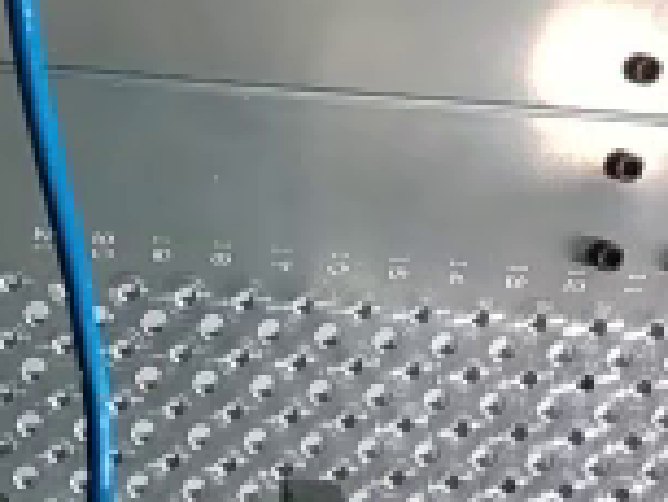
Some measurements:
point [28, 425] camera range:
44 centimetres
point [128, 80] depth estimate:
42 centimetres
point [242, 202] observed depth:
44 centimetres
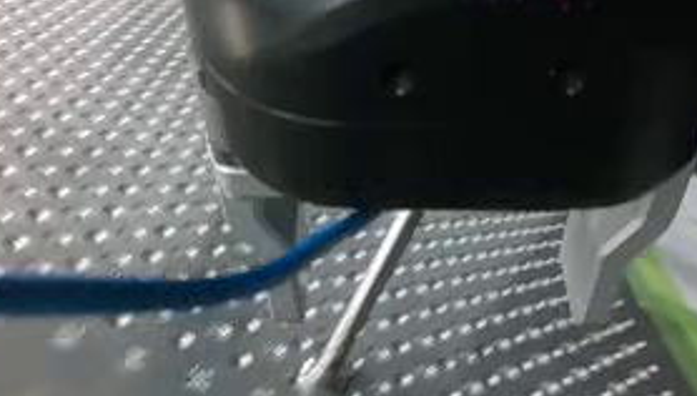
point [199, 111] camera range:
41 centimetres
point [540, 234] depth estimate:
47 centimetres
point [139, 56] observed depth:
44 centimetres
